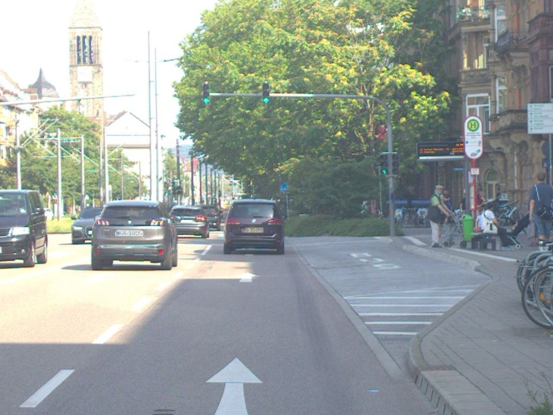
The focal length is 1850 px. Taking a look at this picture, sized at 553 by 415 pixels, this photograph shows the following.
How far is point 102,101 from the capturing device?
70430 mm

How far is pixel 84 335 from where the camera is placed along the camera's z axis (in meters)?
21.0

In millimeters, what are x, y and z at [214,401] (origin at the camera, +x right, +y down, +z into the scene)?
(-485, 1519, 14544)

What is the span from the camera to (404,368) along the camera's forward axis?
57.4 feet

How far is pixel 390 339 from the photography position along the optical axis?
821 inches

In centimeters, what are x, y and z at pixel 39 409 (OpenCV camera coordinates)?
(-178, 151, 1390)

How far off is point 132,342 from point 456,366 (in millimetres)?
4819

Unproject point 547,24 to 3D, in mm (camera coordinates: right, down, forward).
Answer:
(11301, -7575, 77219)

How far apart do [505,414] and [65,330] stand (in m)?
9.95

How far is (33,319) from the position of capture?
23939mm

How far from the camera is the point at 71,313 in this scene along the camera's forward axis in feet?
82.4

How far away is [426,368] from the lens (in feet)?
54.2

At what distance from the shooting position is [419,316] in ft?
79.5

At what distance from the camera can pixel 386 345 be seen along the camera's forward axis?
2019cm
